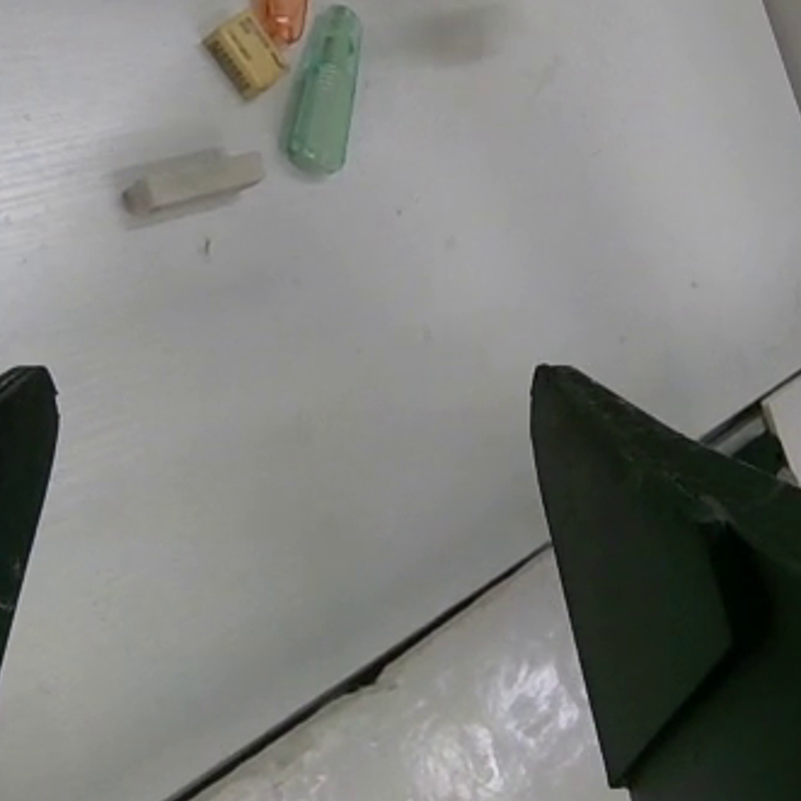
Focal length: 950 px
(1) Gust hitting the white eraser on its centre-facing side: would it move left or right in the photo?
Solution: Left.
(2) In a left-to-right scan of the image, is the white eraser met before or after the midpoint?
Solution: Before.
